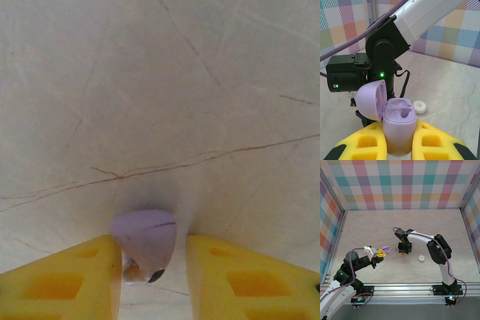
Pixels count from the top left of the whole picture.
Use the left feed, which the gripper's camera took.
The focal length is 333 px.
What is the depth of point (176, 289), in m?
0.102
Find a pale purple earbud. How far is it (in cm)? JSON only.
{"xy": [145, 240], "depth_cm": 8.4}
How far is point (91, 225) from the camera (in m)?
0.094
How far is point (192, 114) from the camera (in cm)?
7.1
